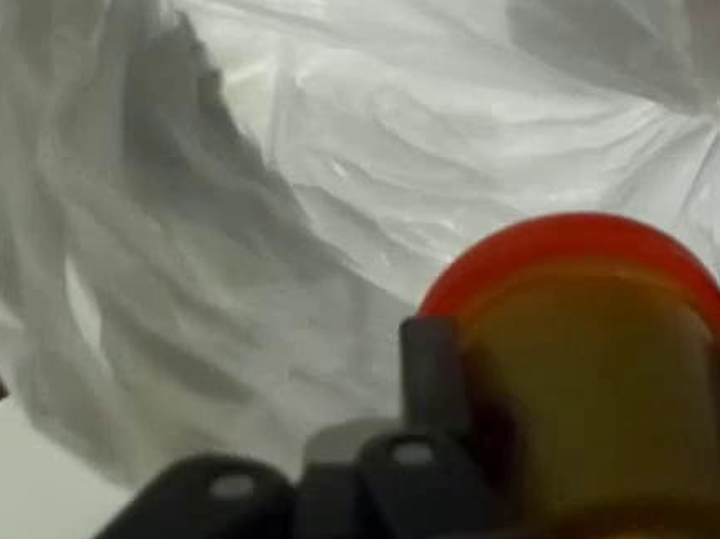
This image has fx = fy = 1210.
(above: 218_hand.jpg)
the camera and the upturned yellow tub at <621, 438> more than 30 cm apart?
No.
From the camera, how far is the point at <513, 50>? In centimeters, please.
27.1
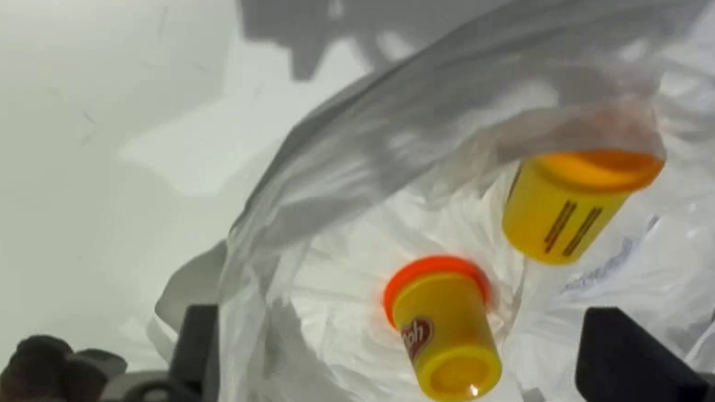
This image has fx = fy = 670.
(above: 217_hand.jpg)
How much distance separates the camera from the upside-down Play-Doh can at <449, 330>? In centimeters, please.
30.6
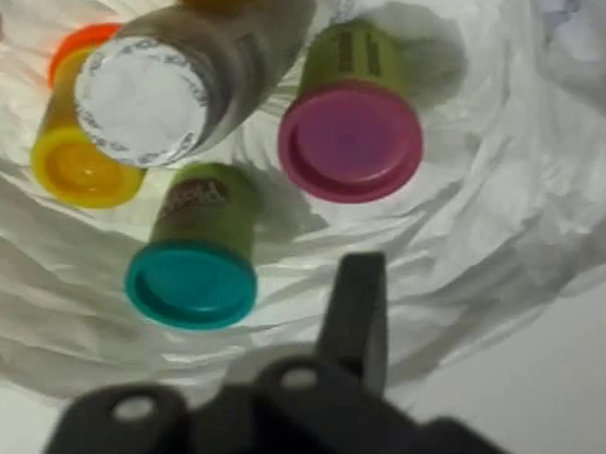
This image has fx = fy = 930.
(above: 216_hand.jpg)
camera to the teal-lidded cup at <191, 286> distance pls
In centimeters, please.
38.3
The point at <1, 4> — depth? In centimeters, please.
35.1
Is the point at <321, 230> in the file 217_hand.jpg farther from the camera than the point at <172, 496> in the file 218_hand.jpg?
Yes.
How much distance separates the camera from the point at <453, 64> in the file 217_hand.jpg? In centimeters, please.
25.9
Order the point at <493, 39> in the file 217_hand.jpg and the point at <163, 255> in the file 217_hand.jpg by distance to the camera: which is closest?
point at <493, 39> in the file 217_hand.jpg
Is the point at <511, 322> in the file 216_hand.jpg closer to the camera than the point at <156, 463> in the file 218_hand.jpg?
No.
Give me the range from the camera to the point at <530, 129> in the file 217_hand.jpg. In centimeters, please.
24.1
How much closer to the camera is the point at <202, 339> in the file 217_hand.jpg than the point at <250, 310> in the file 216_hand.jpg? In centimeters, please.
29.3
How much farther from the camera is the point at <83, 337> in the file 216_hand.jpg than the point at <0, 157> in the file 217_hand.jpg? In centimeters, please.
13.8
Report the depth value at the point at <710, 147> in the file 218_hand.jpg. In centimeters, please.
28.9
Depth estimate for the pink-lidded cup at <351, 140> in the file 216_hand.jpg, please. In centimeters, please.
32.4
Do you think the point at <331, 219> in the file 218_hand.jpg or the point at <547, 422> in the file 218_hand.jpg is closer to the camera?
point at <547, 422> in the file 218_hand.jpg
